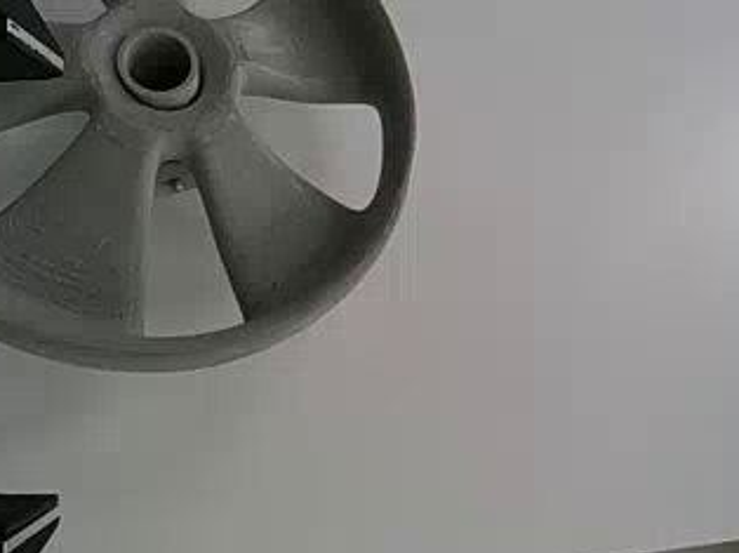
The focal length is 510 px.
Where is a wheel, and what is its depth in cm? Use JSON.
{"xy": [41, 278], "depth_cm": 22.9}
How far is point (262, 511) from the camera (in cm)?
32.0
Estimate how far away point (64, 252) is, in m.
0.233
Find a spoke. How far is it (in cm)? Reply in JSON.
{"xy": [281, 227], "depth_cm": 27.5}
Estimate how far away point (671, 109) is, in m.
0.458
